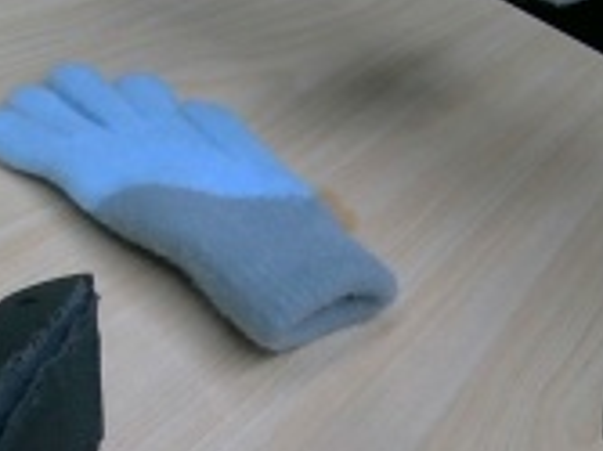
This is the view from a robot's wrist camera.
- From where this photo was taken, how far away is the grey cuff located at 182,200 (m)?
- about 0.217 metres
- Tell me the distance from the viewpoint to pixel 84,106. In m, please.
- about 0.256 metres
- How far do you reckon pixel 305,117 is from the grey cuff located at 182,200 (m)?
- about 0.103 metres
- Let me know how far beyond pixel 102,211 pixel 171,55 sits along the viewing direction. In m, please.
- about 0.098 metres
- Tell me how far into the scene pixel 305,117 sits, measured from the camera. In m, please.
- about 0.308 metres
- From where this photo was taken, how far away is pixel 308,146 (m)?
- about 0.293 metres
